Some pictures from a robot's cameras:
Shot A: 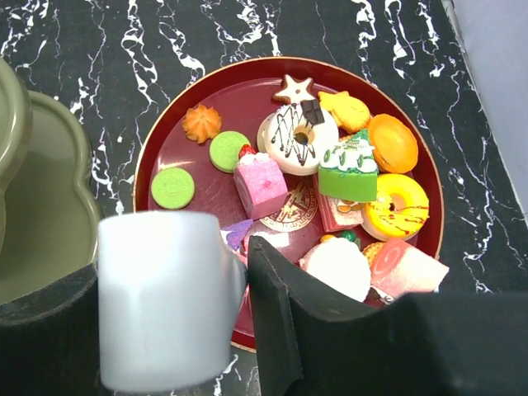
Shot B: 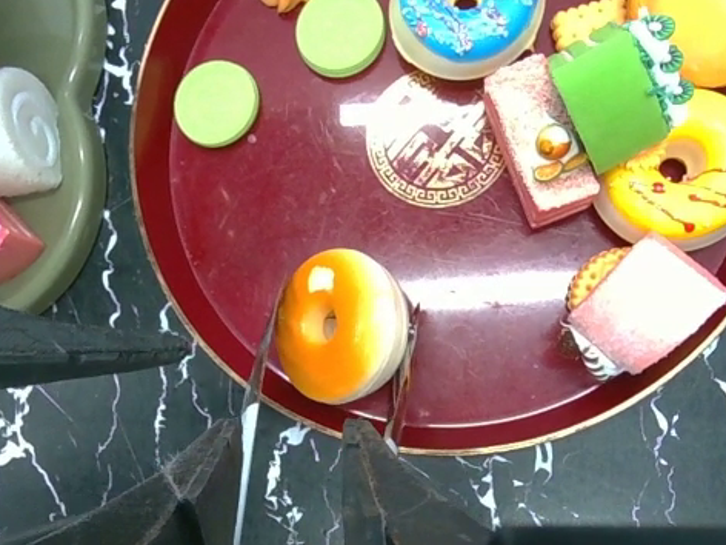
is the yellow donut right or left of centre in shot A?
right

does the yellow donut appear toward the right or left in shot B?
right

